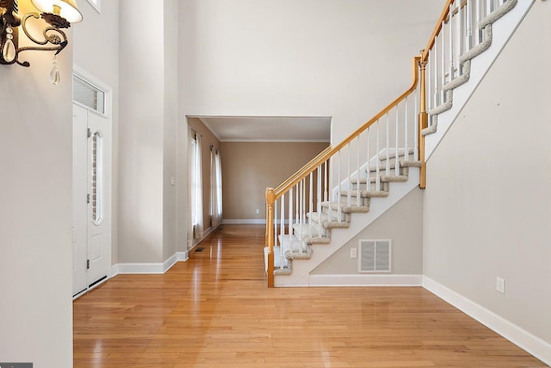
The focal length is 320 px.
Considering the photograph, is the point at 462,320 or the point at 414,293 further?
the point at 414,293

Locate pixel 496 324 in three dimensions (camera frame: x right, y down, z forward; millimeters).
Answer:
(1786, 1139, 2678)

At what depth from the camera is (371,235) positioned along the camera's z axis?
12.7ft

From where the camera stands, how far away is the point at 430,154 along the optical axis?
375cm

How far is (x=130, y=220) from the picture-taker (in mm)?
4393

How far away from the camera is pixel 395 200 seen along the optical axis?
3855 millimetres

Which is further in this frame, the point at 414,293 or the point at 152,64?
the point at 152,64

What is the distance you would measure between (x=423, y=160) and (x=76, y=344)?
3.85 metres

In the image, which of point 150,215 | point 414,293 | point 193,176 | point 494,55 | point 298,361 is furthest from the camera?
point 193,176

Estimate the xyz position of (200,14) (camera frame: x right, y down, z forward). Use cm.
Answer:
(-119, -267, 508)

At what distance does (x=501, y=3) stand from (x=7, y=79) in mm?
3713

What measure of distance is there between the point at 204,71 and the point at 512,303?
4.71 meters

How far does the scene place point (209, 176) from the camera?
26.7ft

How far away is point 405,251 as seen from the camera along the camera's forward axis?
3891mm

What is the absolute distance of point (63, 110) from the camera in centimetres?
159

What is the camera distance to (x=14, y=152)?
1.31 metres

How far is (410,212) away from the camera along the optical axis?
12.7 feet

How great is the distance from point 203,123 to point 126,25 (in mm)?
2942

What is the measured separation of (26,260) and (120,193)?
3171mm

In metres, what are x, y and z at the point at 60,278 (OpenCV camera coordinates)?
(-1.05, 0.46, 1.56)

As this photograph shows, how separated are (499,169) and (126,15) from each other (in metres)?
4.76

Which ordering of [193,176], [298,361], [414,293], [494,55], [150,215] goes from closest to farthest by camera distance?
[298,361] < [494,55] < [414,293] < [150,215] < [193,176]

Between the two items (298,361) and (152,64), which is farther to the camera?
(152,64)
